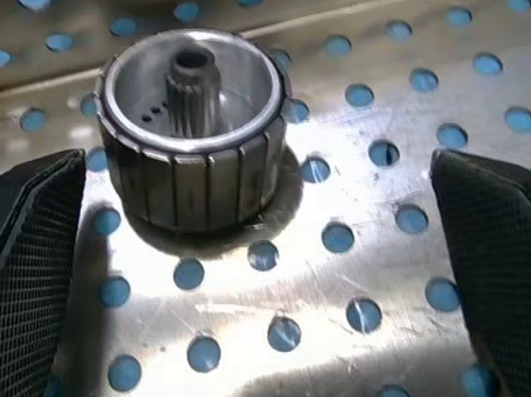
Measured side to side, is the metal roller near 189,98 larger than 50 millimetres?
No.
